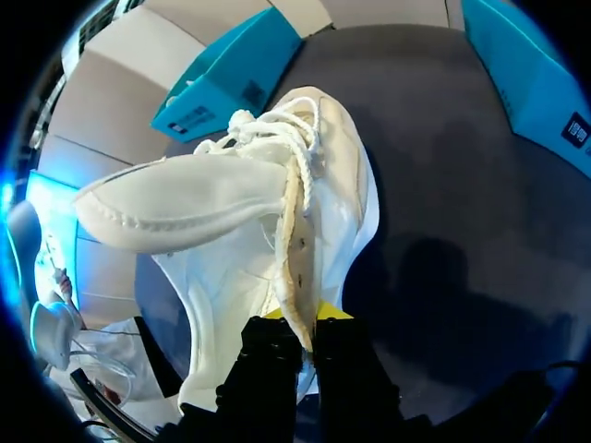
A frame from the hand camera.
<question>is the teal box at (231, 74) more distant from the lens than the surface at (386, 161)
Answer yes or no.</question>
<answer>Yes</answer>
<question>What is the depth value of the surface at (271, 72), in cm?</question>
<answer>29.5 cm</answer>
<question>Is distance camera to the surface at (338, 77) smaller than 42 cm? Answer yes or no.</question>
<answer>Yes</answer>
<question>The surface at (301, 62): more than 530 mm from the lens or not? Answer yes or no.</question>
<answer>No</answer>
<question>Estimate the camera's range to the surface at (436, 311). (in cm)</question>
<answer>14.4 cm</answer>
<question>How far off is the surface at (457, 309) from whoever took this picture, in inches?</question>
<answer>5.3 in</answer>
